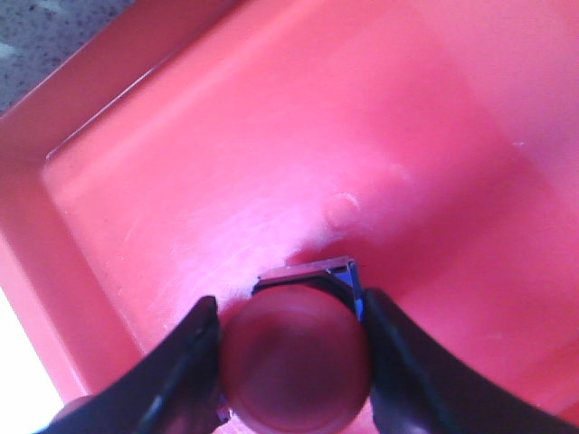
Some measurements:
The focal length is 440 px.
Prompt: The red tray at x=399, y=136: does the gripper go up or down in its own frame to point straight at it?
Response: The gripper should go up.

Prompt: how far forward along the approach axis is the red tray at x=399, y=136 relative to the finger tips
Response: Looks like 0.089 m.

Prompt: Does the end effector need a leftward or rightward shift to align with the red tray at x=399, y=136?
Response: From what I can see, right.

